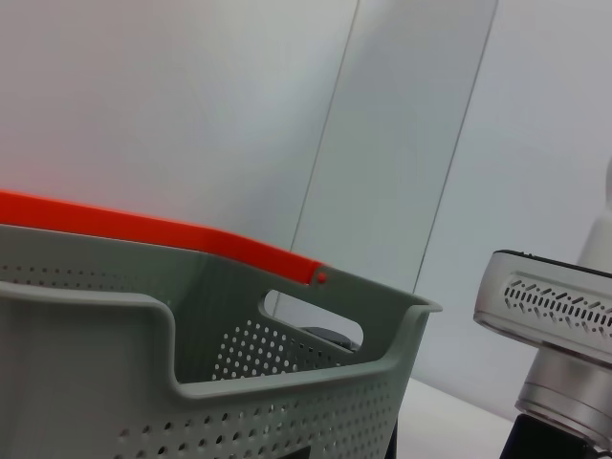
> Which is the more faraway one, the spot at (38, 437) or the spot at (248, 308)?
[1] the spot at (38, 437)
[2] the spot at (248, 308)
2
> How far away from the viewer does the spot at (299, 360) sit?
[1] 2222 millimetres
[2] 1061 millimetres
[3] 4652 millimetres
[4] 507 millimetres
4
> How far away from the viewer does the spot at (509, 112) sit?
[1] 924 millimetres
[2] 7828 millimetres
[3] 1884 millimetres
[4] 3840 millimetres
1
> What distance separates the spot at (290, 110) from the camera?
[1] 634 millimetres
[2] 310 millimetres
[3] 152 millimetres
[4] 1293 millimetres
1
